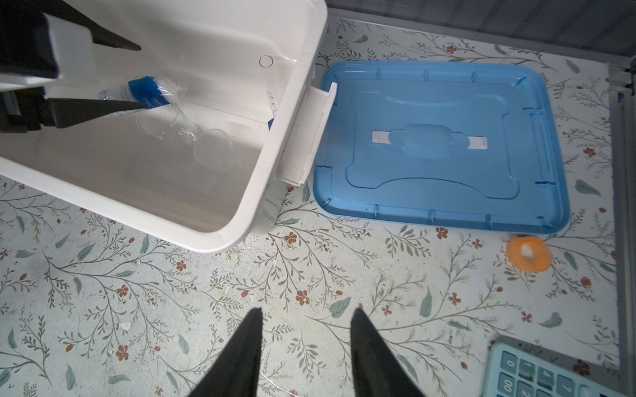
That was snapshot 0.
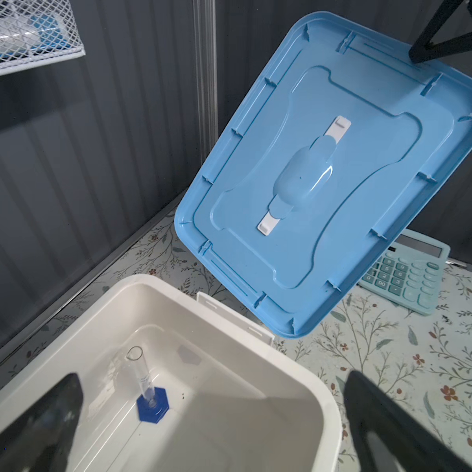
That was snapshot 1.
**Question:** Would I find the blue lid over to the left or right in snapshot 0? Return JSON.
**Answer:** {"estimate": "right"}

